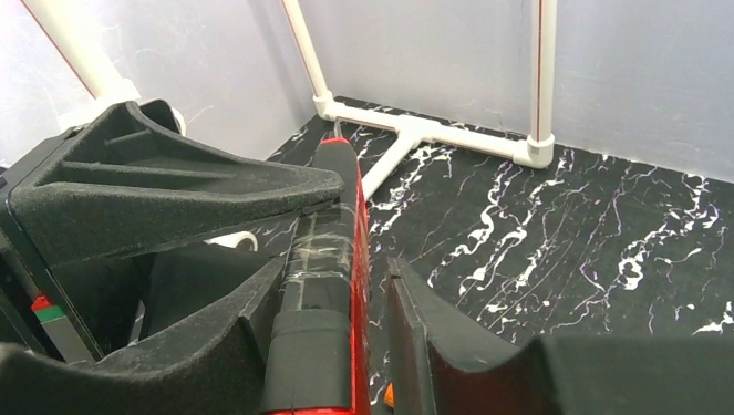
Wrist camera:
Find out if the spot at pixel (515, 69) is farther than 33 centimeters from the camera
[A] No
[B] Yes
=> [B]
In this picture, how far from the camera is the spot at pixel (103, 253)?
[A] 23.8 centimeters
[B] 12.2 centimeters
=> [B]
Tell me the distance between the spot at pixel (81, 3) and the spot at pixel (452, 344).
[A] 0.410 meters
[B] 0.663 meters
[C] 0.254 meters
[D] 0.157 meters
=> [B]
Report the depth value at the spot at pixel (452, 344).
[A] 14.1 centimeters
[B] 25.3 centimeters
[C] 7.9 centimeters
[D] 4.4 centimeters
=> [C]
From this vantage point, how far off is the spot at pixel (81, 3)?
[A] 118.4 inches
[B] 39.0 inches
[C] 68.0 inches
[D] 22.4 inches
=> [D]
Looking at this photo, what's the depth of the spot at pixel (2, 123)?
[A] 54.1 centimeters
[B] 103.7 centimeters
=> [A]
